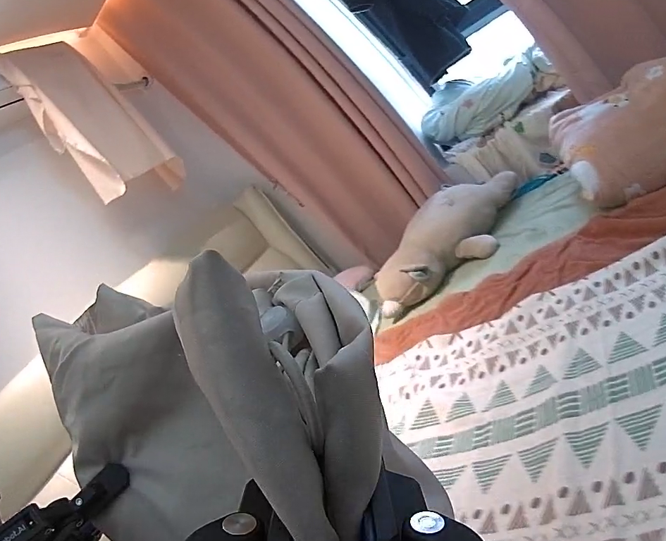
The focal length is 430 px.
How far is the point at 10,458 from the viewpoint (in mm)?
811

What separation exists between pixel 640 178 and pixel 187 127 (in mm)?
1782

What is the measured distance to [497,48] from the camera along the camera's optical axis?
2019 millimetres

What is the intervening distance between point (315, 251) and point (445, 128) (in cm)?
77.5

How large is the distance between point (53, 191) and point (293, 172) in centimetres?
95.0

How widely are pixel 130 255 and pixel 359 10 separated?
1353mm

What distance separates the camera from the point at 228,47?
1604 mm

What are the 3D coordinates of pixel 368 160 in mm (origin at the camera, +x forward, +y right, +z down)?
(1689, 137, -427)

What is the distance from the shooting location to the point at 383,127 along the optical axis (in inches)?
62.72

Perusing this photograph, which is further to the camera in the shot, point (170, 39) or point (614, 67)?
point (170, 39)

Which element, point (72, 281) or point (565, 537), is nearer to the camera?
point (565, 537)

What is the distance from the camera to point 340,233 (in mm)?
1862

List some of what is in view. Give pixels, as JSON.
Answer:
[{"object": "patterned bedspread", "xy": [653, 417]}]

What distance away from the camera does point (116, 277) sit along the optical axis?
137.6cm

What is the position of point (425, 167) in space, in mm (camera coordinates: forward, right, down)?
(1622, 343, -394)

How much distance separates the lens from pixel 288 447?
0.273ft

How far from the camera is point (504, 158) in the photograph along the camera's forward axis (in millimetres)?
1577

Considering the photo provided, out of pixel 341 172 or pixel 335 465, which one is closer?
pixel 335 465
